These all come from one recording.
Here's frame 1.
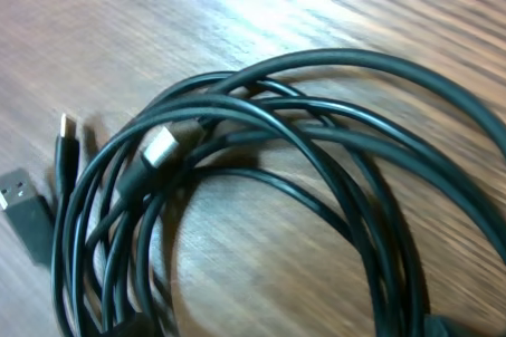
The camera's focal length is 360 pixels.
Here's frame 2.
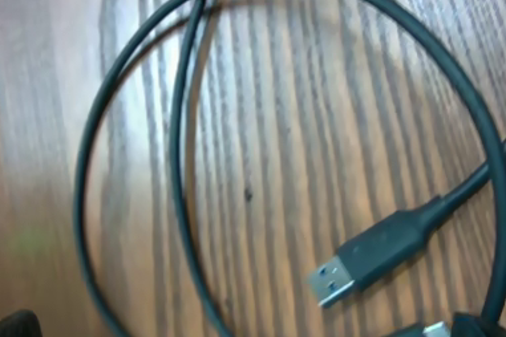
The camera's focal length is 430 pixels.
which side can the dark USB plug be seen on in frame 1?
left
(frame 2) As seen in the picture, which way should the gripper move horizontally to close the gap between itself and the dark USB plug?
right
